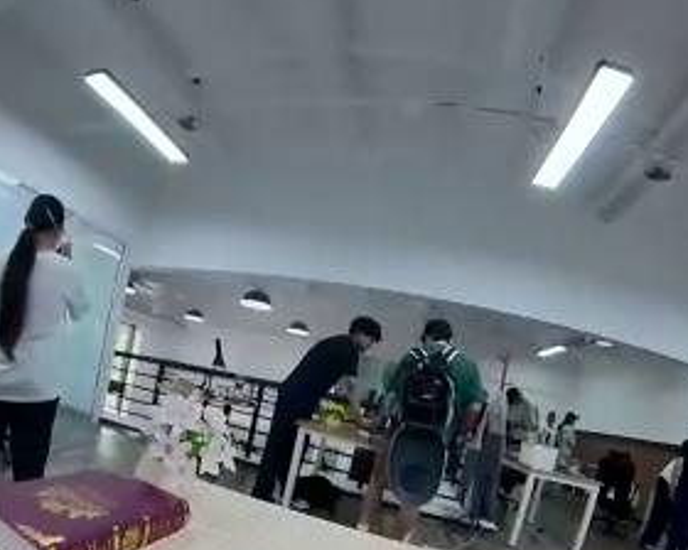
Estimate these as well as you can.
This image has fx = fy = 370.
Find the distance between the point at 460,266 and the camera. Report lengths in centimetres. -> roughly 378.6 centimetres
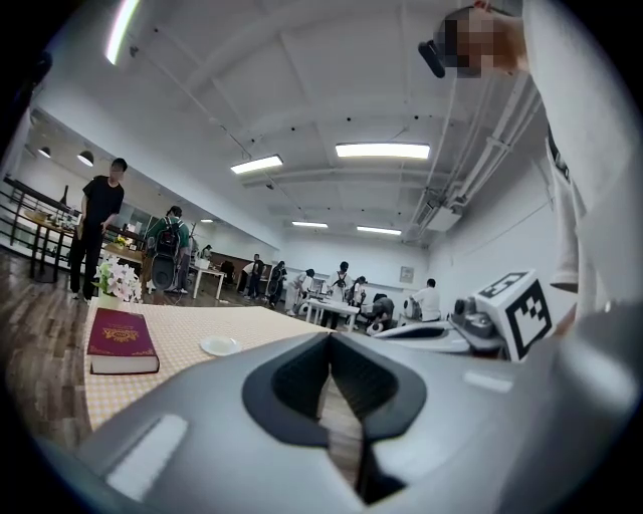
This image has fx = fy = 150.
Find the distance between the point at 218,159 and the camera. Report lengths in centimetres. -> roughly 281.2 centimetres
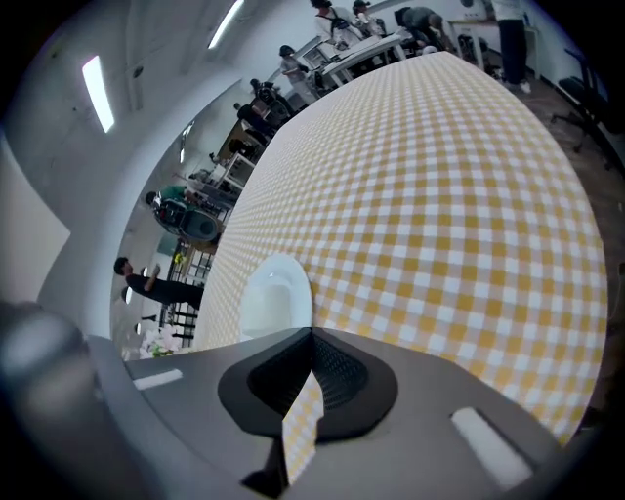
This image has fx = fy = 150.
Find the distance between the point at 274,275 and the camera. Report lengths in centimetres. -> roughly 20.3 centimetres
